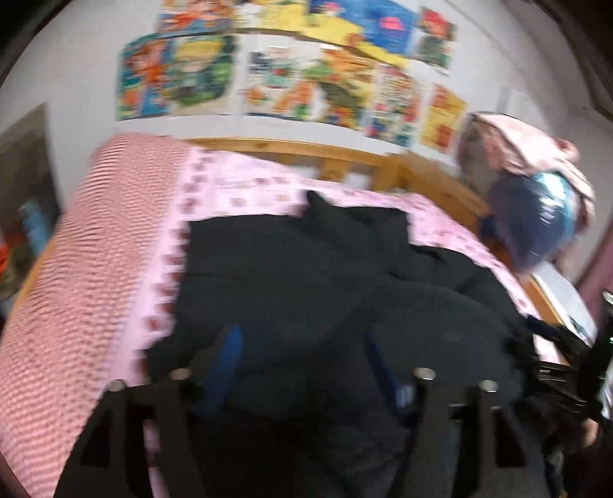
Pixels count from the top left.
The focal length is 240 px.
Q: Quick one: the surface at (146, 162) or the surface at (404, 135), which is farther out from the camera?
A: The surface at (404, 135), I'd say.
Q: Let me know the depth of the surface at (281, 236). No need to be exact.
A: Looks like 12 inches.
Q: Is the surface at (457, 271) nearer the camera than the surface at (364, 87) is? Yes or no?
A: Yes.
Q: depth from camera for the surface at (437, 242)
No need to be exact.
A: Estimated at 19 inches.
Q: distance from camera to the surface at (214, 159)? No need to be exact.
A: About 16 inches.
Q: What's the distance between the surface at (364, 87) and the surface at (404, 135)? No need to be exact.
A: That's roughly 13 inches.
